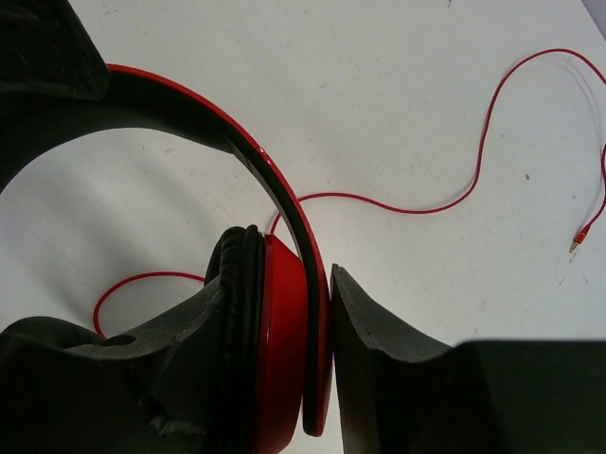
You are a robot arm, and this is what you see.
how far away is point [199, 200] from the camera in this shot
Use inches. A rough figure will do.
Depth: 12 in.
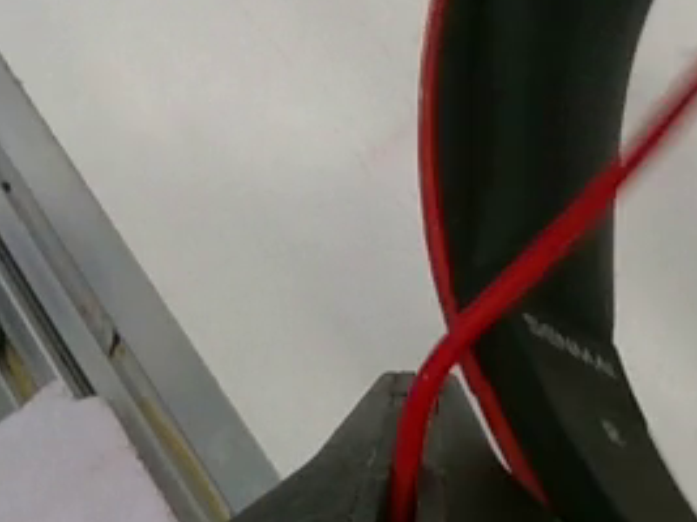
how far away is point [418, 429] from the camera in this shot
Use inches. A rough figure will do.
Depth: 5 in.
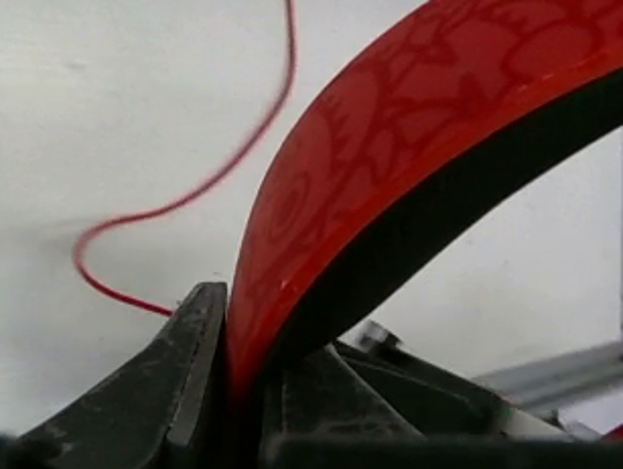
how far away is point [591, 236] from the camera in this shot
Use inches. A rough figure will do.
Depth: 28 in.
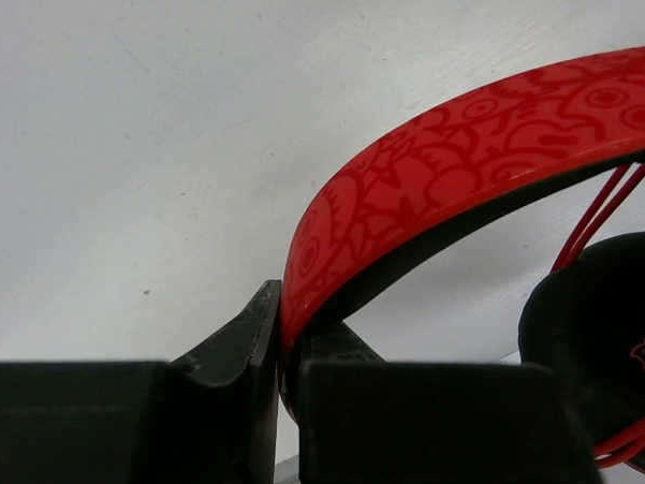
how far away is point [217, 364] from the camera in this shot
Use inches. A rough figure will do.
Depth: 3 in.
